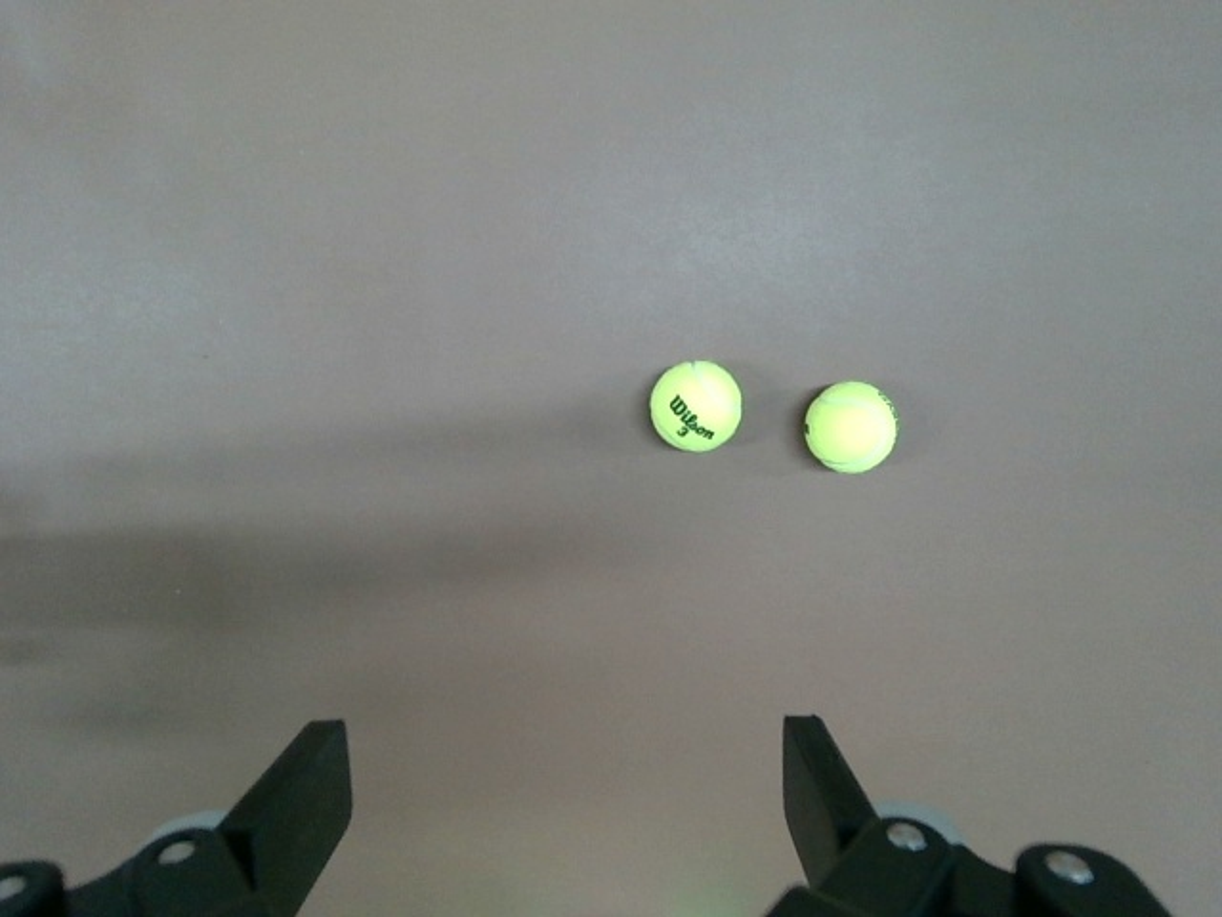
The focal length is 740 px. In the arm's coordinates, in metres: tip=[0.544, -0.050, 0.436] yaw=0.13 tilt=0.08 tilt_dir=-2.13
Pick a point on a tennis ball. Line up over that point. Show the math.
Tennis ball: pixel (697, 400)
Spot straight below the gripper: (623, 440)
Offset right in the image ≈ 0.054 m
Offset up in the image ≈ 0.037 m
Image right, in the arm's axes = (cos(yaw), sin(yaw)) = (cos(0.13), sin(0.13)) = (0.992, 0.130)
Image up, in the arm's axes = (-sin(yaw), cos(yaw)) = (-0.130, 0.992)
Move = offset right × image right + offset up × image up = 0.054 × (0.992, 0.130) + 0.037 × (-0.130, 0.992) = (0.049, 0.044) m
New position = tip + move = (0.544, -0.050) + (0.049, 0.044) = (0.593, -0.006) m
Length of the move = √(0.049² + 0.044²) = 0.066 m
Lined up already (within 0.02 m)? 0.066 ≥ 0.02, so no
